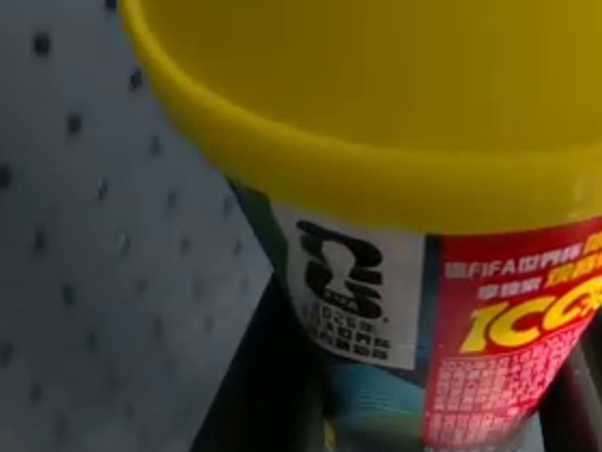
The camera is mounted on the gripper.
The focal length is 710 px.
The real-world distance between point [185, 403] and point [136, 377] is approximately 3.9 centimeters.
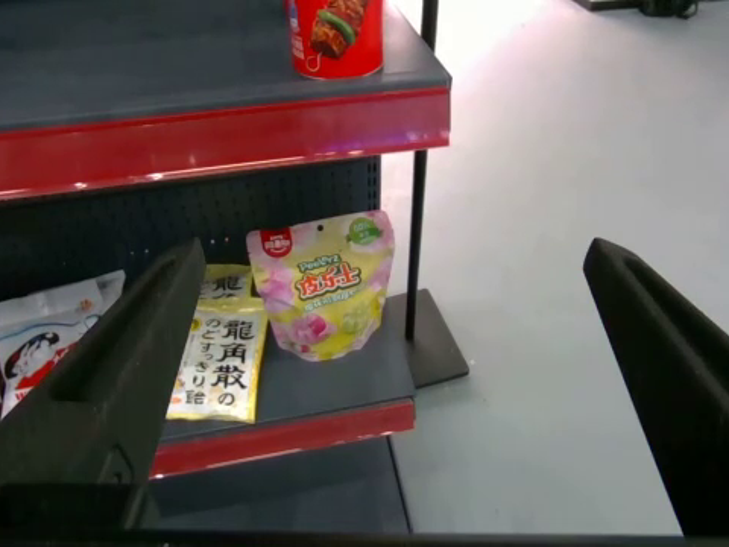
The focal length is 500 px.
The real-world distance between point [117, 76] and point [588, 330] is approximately 135.9 centimeters.
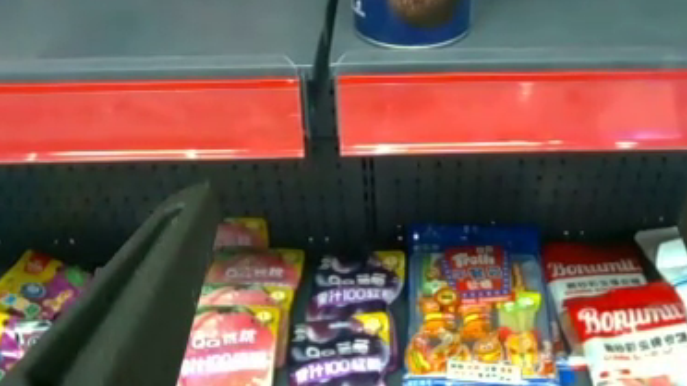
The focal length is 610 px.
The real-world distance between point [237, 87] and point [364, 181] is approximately 43.2 centimeters.
